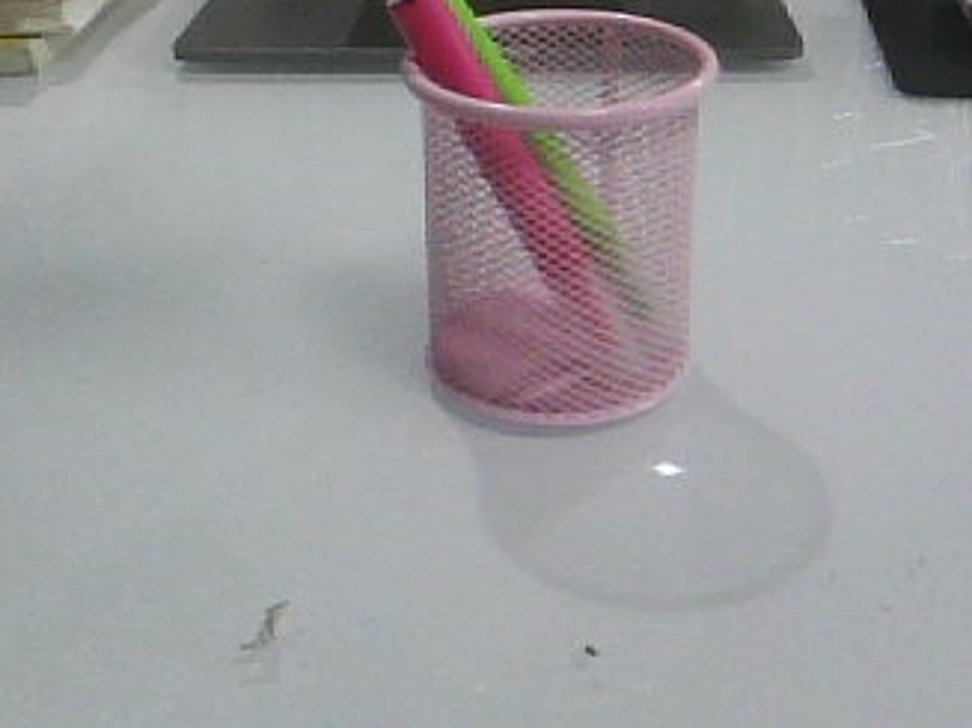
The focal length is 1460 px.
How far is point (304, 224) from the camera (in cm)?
55.3
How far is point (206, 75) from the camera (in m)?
0.698
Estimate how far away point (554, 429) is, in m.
0.417
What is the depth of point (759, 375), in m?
0.451
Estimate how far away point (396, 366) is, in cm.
45.9
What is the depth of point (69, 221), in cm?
55.6
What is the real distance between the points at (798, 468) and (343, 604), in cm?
13.2
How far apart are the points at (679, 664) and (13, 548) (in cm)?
17.3
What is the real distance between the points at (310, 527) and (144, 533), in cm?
4.3
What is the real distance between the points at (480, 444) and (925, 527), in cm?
12.5
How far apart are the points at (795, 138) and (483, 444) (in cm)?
26.6
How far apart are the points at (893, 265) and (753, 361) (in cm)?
8.5
